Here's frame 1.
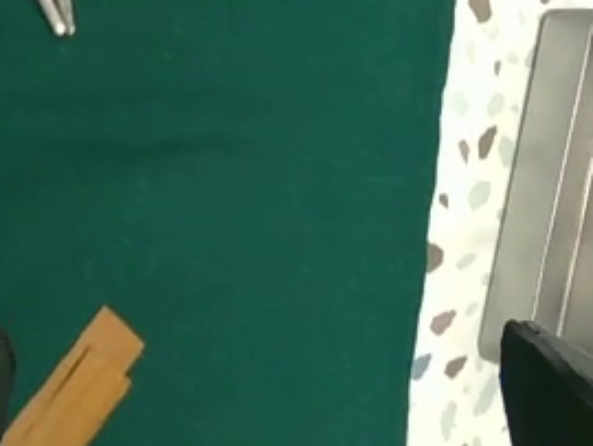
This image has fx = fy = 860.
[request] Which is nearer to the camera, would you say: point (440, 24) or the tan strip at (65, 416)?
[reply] The tan strip at (65, 416).
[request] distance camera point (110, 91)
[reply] 28.5 cm.
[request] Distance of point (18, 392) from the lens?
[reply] 28.0 cm.
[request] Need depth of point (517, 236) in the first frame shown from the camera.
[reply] 45.9 cm.
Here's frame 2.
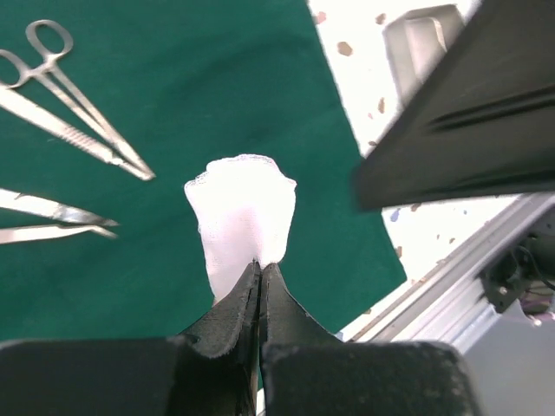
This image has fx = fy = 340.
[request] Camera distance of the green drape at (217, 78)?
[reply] 28.4 cm.
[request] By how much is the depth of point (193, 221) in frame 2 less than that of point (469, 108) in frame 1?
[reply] 14.8 cm.
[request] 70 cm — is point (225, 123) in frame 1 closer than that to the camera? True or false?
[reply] True.
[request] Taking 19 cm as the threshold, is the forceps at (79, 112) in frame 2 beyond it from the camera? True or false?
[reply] True.
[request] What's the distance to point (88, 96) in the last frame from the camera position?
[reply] 24.5 cm.
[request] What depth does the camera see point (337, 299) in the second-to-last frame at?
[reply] 37.8 cm.
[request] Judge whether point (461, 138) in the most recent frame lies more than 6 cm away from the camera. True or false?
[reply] True.
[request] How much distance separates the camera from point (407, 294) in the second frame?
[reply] 39.1 cm.
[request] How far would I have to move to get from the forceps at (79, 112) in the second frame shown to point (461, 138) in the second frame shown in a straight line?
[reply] 25.1 cm.
